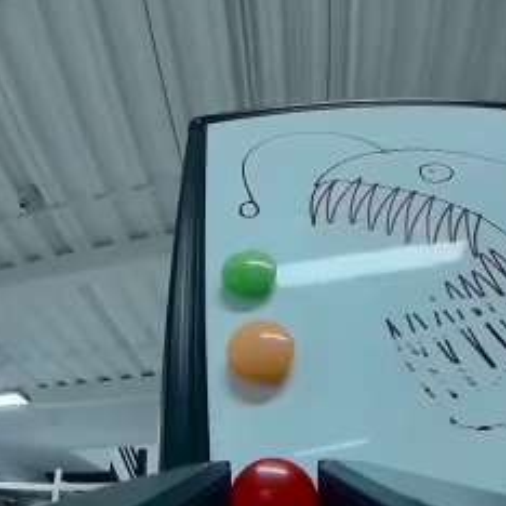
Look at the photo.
gripper aperture needed for the orange magnet at 262,353?
about 0.03 meters
Which would the camera see as farther away: the green magnet at 247,275 or the red magnet at 275,500?
the green magnet
